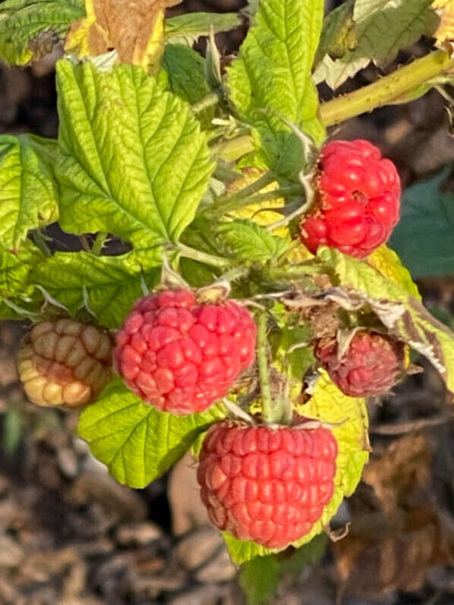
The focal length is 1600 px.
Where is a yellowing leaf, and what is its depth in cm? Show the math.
Position in the image: (346, 442)
Edge pixels: (319, 533), (326, 373)
Size in the image = √((326 − 319)² + (533 − 373)²) = 160 px
True size ≈ 2.6 cm
Depth = focal length × true size ÷ size in the image = 1600 × 2.6 ÷ 160 = 26.0 cm
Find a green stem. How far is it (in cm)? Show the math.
Position in the image: (264, 370)
Edge pixels: (260, 313), (268, 421)
Size in the image = √((268 − 260)² + (421 − 313)²) = 108 px
True size ≈ 1.5 cm
Depth = focal length × true size ÷ size in the image = 1600 × 1.5 ÷ 108 = 22.2 cm
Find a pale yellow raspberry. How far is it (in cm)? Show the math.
Position in the image: (64, 363)
Edge pixels: (19, 372), (111, 354)
Size in the image = √((111 − 19)² + (372 − 354)²) = 94 px
True size ≈ 1.4 cm
Depth = focal length × true size ÷ size in the image = 1600 × 1.4 ÷ 94 = 23.8 cm
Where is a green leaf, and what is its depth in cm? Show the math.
Position in the image: (127, 155)
Edge pixels: (86, 63), (165, 241)
Size in the image = √((165 − 86)² + (241 − 63)²) = 195 px
True size ≈ 2.7 cm
Depth = focal length × true size ÷ size in the image = 1600 × 2.7 ÷ 195 = 22.2 cm
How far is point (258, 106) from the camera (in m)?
0.231
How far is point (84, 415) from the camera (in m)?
0.251
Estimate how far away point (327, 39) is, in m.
0.271
